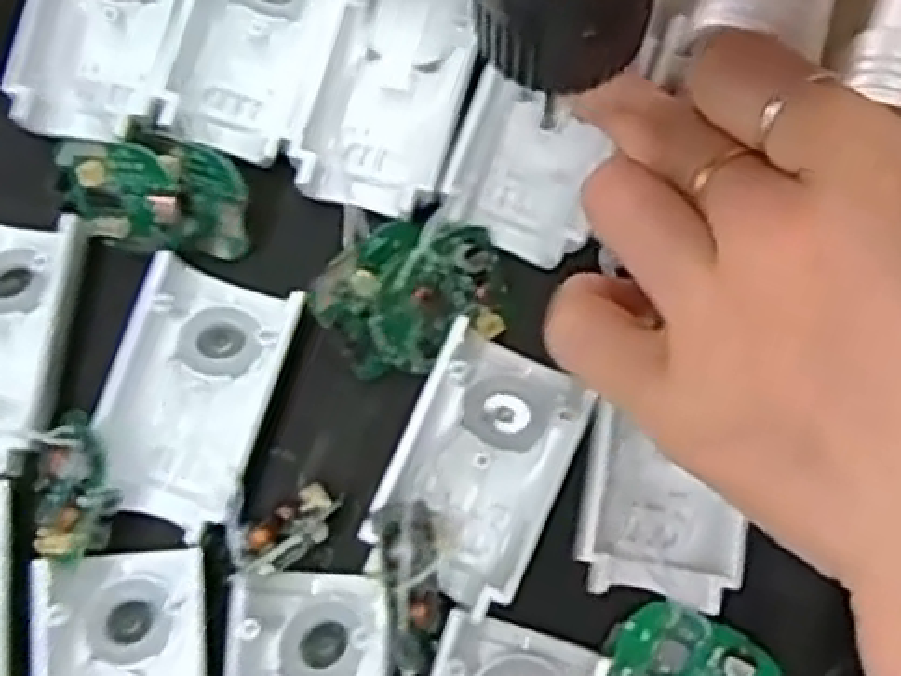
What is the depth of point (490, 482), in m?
0.256
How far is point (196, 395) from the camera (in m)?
0.262
